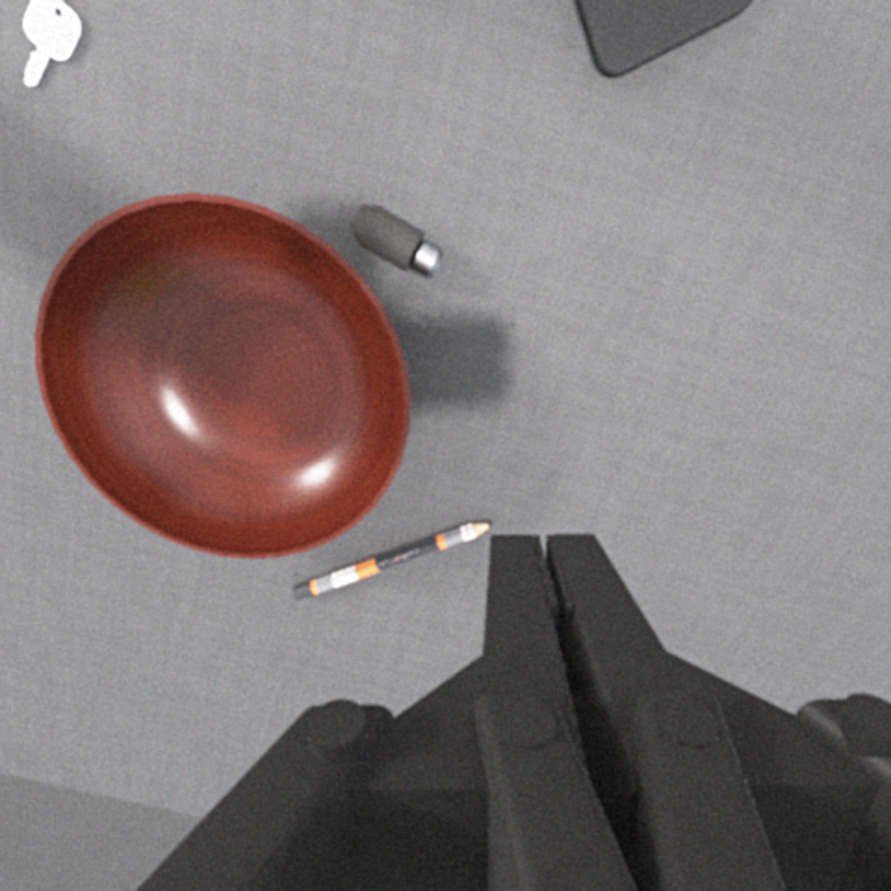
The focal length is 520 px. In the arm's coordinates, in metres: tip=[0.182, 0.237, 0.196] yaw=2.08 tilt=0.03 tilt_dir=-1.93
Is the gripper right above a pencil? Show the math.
Pencil: pixel (388, 561)
Spot straight below the gripper: (489, 339)
Offset right in the picture: about -0.068 m
Offset up in the picture: about -0.144 m
Picture right, in the arm's axes = (cos(yaw), sin(yaw)) = (cos(2.08), sin(2.08)) = (-0.487, 0.873)
Picture up, in the arm's axes = (-sin(yaw), cos(yaw)) = (-0.873, -0.487)
Move = offset right * picture right + offset up * picture up = -0.068 * (-0.487, 0.873) + (-0.144) * (-0.873, -0.487) = (0.159, 0.011) m
Target = tip + move = (0.182, 0.237) + (0.159, 0.011) = (0.341, 0.248) m
Length of the move = sqrt(0.159^2 + 0.011^2) = 0.159 m
Lined up (within 0.02 m)? 0.159 >= 0.02, so no
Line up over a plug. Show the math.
Plug: pixel (396, 240)
Spot straight below the gripper: (489, 339)
Offset right in the picture: about -0.048 m
Offset up in the picture: about 0.053 m
Picture right, in the arm's axes = (cos(yaw), sin(yaw)) = (cos(2.08), sin(2.08)) = (-0.487, 0.873)
Picture up, in the arm's axes = (-sin(yaw), cos(yaw)) = (-0.873, -0.487)
Move = offset right * picture right + offset up * picture up = -0.048 * (-0.487, 0.873) + 0.053 * (-0.873, -0.487) = (-0.023, -0.068) m
Target = tip + move = (0.182, 0.237) + (-0.023, -0.068) = (0.159, 0.169) m
Length of the move = sqrt((-0.023)^2 + (-0.068)^2) = 0.072 m
Already lined up (within 0.02 m)? 0.072 >= 0.02, so no
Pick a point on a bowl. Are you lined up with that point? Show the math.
Bowl: pixel (223, 375)
Spot straight below the gripper: (489, 339)
Offset right in the picture: about -0.158 m
Offset up in the picture: about -0.018 m
Picture right, in the arm's axes = (cos(yaw), sin(yaw)) = (cos(2.08), sin(2.08)) = (-0.487, 0.873)
Picture up, in the arm's axes = (-sin(yaw), cos(yaw)) = (-0.873, -0.487)
Move = offset right * picture right + offset up * picture up = -0.158 * (-0.487, 0.873) + (-0.018) * (-0.873, -0.487) = (0.093, -0.129) m
Target = tip + move = (0.182, 0.237) + (0.093, -0.129) = (0.275, 0.108) m
Length of the move = sqrt(0.093^2 + (-0.129)^2) = 0.159 m
Lined up (within 0.02 m)? 0.159 >= 0.02, so no
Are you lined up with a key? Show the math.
Key: pixel (51, 36)
Spot straight below the gripper: (489, 339)
Offset right in the picture: about -0.213 m
Offset up in the picture: about 0.150 m
Picture right, in the arm's axes = (cos(yaw), sin(yaw)) = (cos(2.08), sin(2.08)) = (-0.487, 0.873)
Picture up, in the arm's axes = (-sin(yaw), cos(yaw)) = (-0.873, -0.487)
Move = offset right * picture right + offset up * picture up = -0.213 * (-0.487, 0.873) + 0.150 * (-0.873, -0.487) = (-0.027, -0.259) m
Target = tip + move = (0.182, 0.237) + (-0.027, -0.259) = (0.155, -0.022) m
Length of the move = sqrt((-0.027)^2 + (-0.259)^2) = 0.260 m
Lined up (within 0.02 m)? 0.260 >= 0.02, so no
